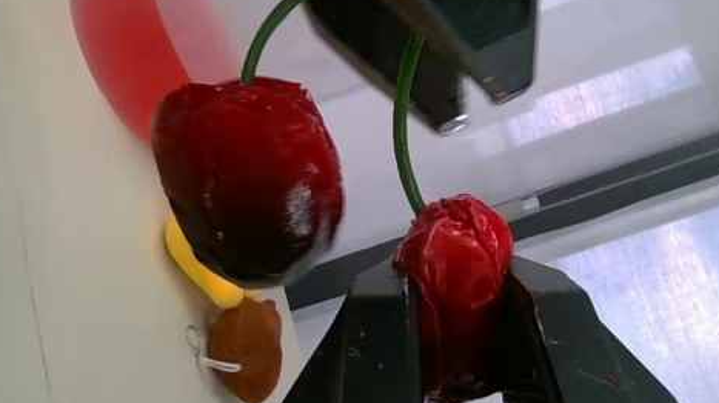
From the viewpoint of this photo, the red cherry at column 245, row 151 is 8 cm away.
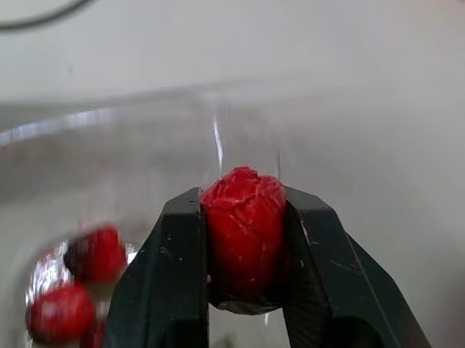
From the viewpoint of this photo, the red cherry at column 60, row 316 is 18 cm away.
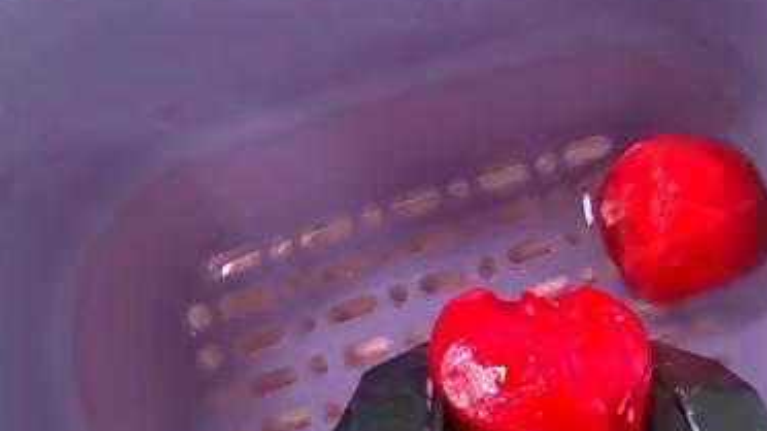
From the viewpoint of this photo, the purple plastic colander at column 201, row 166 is 14 cm away.
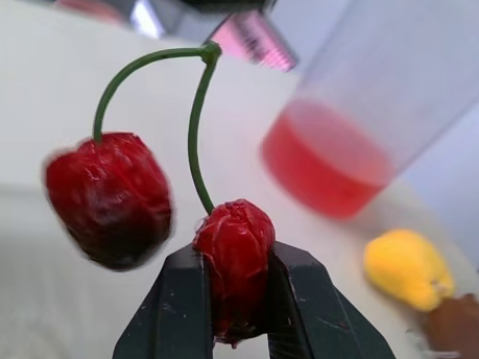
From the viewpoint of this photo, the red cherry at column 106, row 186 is 8 cm away.
